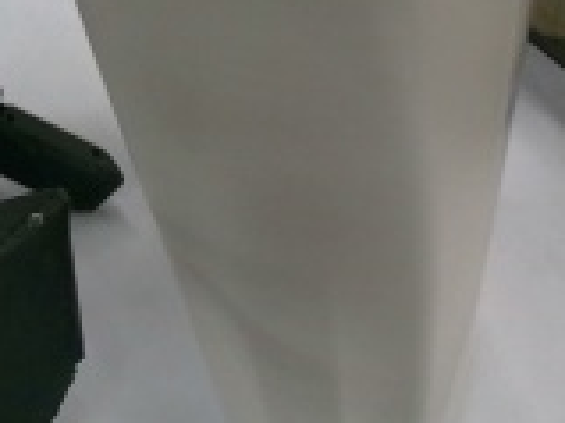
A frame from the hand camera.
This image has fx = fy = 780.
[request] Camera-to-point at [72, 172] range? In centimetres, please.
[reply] About 23.8 cm.
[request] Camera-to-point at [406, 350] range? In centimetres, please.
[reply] About 12.5 cm.
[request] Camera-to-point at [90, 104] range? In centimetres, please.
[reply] About 28.4 cm.
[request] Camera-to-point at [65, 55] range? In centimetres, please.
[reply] About 30.2 cm.
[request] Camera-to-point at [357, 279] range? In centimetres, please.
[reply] About 11.0 cm.
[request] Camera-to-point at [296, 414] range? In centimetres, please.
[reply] About 13.9 cm.
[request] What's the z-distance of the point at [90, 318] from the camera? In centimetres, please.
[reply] It's about 23.4 cm away.
